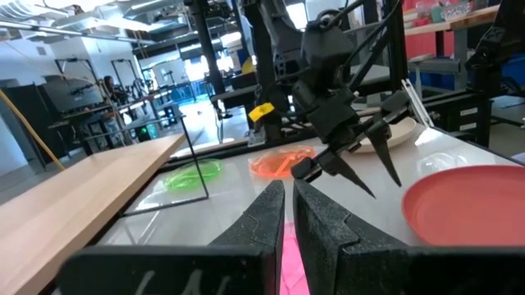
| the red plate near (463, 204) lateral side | Right |
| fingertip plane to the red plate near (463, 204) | 20.3 cm |
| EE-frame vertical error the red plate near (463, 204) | 12.9 cm down |
